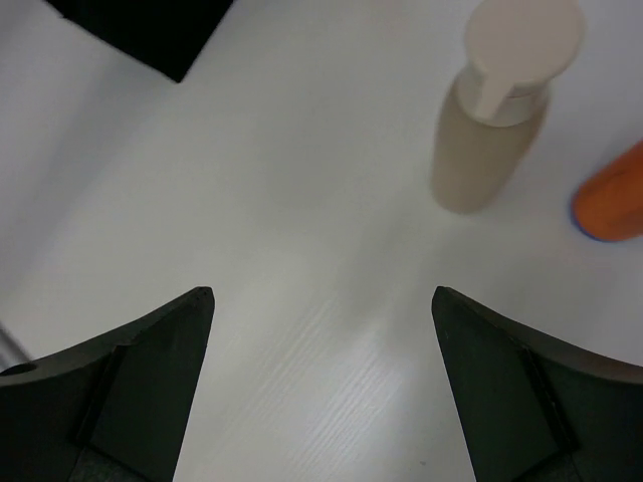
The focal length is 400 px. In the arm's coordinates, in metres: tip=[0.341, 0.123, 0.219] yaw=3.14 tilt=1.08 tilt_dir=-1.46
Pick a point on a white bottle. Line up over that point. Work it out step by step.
White bottle: pixel (520, 42)
Where the gripper would land: (371, 311)
Offset right in the picture ≈ 0.086 m
Offset up in the picture ≈ 0.110 m
Picture right, in the arm's axes = (cos(yaw), sin(yaw)) = (cos(3.14), sin(3.14)) = (-1.000, 0.002)
Picture up, in the arm's axes = (-sin(yaw), cos(yaw)) = (-0.002, -1.000)
Move = offset right × picture right + offset up × picture up = 0.086 × (-1.000, 0.002) + 0.110 × (-0.002, -1.000) = (-0.086, -0.110) m
Target = tip + move = (0.341, 0.123) + (-0.086, -0.110) = (0.255, 0.013) m
Length of the move = √((-0.086)² + (-0.110)²) = 0.140 m
Already lined up (within 0.02 m)? 0.140 ≥ 0.02, so no
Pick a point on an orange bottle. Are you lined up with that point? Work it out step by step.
Orange bottle: pixel (608, 203)
Where the gripper would land: (371, 311)
Offset right in the picture ≈ 0.169 m
Offset up in the picture ≈ 0.068 m
Picture right, in the arm's axes = (cos(yaw), sin(yaw)) = (cos(3.14), sin(3.14)) = (-1.000, 0.002)
Picture up, in the arm's axes = (-sin(yaw), cos(yaw)) = (-0.002, -1.000)
Move = offset right × picture right + offset up × picture up = 0.169 × (-1.000, 0.002) + 0.068 × (-0.002, -1.000) = (-0.169, -0.068) m
Target = tip + move = (0.341, 0.123) + (-0.169, -0.068) = (0.172, 0.055) m
Length of the move = √((-0.169)² + (-0.068)²) = 0.182 m
Lined up (within 0.02 m)? 0.182 ≥ 0.02, so no
